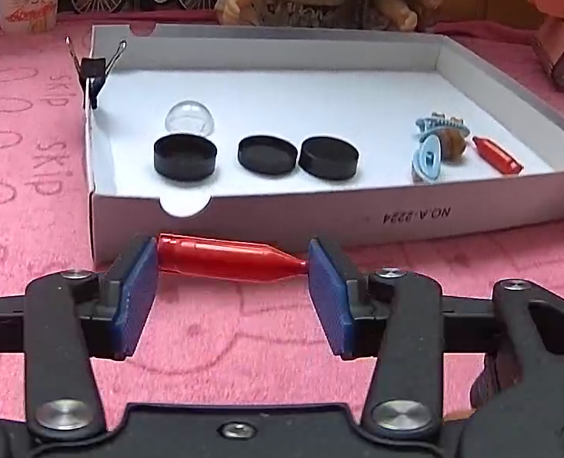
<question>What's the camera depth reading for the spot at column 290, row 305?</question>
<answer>9.2 inches</answer>
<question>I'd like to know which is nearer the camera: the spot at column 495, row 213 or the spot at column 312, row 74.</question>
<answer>the spot at column 495, row 213</answer>
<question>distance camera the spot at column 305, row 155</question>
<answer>12.5 inches</answer>
